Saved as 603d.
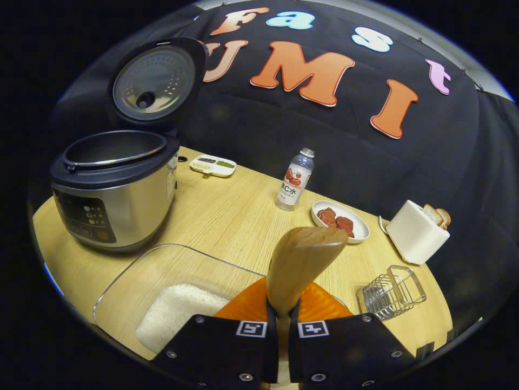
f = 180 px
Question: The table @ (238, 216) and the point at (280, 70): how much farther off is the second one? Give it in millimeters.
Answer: 108 mm.

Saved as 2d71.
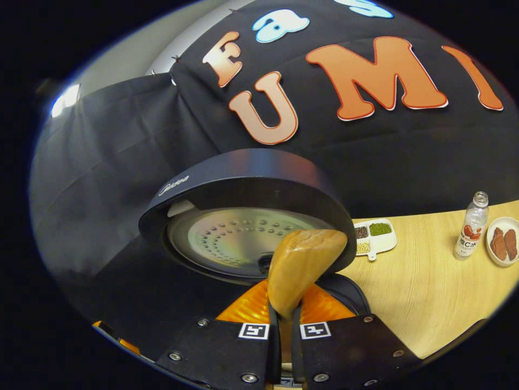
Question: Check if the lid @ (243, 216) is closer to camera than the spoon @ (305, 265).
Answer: No.

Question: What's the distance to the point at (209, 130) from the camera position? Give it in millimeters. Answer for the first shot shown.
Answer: 716 mm.

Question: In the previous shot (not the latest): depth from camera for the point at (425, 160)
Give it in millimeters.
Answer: 490 mm.

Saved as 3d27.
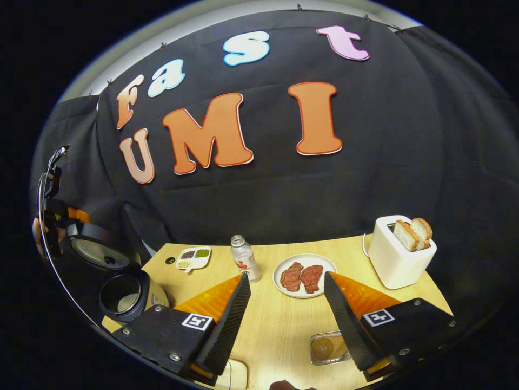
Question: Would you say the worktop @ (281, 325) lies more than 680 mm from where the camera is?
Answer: No.

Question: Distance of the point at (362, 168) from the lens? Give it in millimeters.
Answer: 542 mm.

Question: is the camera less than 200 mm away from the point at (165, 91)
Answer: No.

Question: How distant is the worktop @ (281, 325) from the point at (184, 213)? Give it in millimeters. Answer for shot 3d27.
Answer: 663 mm.

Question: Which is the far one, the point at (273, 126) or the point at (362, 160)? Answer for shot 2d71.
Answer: The point at (273, 126).

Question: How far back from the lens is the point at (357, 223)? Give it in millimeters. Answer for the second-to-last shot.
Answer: 523 mm.

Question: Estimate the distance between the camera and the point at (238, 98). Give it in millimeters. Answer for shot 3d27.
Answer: 520 mm.

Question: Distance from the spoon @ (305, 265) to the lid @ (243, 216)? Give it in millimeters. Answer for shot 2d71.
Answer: 85 mm.

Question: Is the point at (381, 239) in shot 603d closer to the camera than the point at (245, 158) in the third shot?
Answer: Yes.

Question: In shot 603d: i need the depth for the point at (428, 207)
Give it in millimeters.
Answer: 353 mm.

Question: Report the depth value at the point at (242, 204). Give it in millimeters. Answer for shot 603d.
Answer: 458 mm.

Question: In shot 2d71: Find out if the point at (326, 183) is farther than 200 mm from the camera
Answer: No.

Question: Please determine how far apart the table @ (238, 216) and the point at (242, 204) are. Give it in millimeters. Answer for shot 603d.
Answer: 63 mm.

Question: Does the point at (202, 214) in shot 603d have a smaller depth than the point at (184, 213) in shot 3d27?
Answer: Yes.

